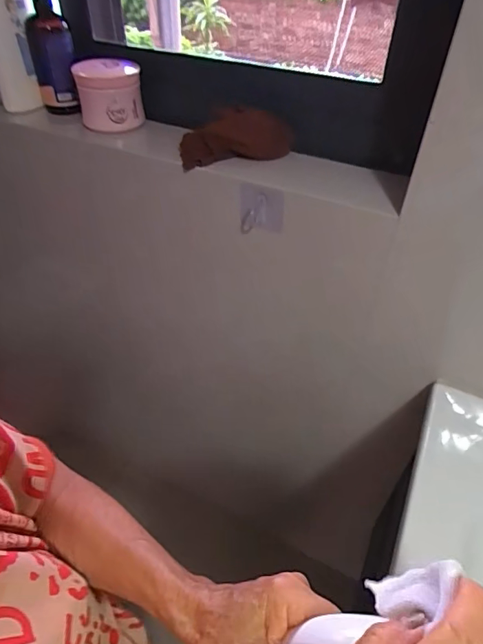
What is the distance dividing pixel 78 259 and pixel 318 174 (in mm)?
625

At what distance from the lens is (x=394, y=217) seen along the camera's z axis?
1.794ft

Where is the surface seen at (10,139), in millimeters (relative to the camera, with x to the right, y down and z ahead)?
(-420, -333, 799)

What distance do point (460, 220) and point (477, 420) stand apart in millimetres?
281

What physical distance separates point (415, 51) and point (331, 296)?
332 millimetres

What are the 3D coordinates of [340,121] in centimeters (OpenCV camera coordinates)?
(13.8, -27.9, 61.1)

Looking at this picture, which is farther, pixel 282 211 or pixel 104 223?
pixel 104 223

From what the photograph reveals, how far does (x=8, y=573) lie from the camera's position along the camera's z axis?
261mm

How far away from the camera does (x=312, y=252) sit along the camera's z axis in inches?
24.78

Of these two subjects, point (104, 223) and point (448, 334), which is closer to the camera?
point (448, 334)

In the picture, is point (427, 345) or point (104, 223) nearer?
point (427, 345)

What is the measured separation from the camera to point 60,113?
0.763 m

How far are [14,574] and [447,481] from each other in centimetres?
55.6

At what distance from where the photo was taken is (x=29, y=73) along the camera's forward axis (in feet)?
2.458

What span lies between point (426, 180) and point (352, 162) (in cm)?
16.9

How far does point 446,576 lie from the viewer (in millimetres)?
219

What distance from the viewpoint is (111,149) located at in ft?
2.219

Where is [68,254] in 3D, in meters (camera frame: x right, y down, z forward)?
(-0.401, -0.157, 1.017)

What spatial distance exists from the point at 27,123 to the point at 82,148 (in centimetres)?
11.8

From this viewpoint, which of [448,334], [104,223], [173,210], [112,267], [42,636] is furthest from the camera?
[112,267]

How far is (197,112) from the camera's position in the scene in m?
0.712

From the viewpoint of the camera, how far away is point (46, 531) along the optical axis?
0.344 metres

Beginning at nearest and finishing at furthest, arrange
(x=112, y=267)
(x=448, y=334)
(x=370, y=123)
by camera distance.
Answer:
1. (x=370, y=123)
2. (x=448, y=334)
3. (x=112, y=267)
